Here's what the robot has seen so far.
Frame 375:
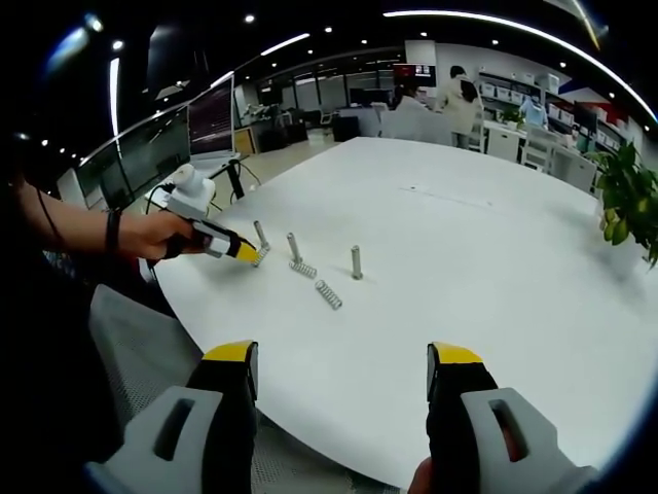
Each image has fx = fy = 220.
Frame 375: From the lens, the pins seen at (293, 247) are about 35.9 centimetres away.
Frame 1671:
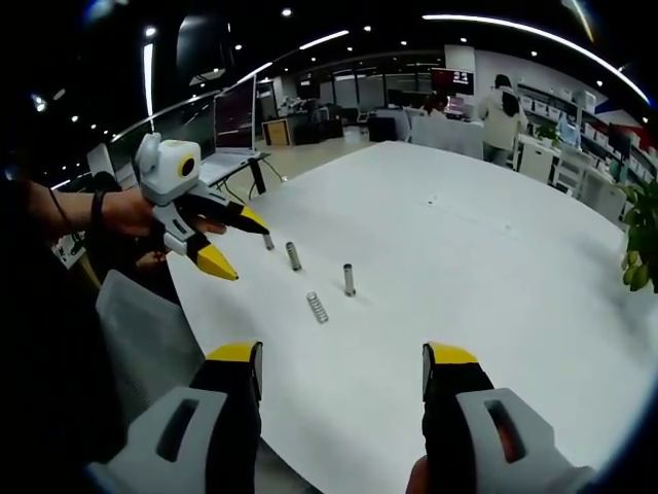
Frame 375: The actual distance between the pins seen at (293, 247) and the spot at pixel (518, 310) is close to 38.1 centimetres.
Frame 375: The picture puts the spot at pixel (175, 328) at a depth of 28.7 centimetres.
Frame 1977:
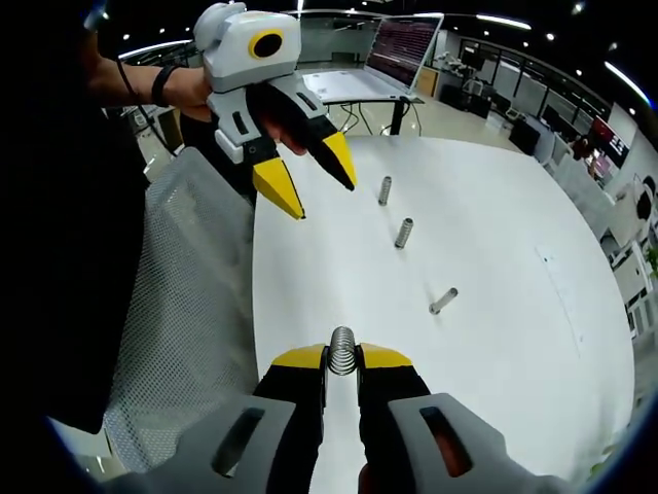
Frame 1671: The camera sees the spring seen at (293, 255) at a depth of 36.5 centimetres.
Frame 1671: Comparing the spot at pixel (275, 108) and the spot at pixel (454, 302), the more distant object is the spot at pixel (275, 108).
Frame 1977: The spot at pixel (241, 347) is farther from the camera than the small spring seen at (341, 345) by 14.6 centimetres.
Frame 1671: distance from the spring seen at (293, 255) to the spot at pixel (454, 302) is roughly 27.4 centimetres
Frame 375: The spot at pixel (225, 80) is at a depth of 40.6 centimetres.
